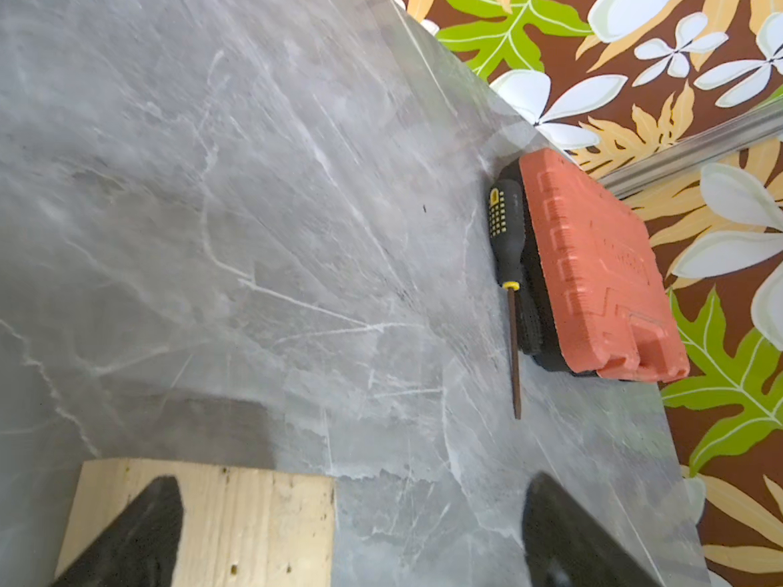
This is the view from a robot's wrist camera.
Operator: Looking at the image, how far left or right of the fingertips is the orange tool case at [599, 325]?
(A) left: 20.1 centimeters
(B) right: 20.1 centimeters
Robot: (B)
Operator: Along the approach axis only, how far from the fingertips to the orange tool case at [599, 325]?
(A) 23.4 centimeters
(B) 39.6 centimeters
Robot: (A)
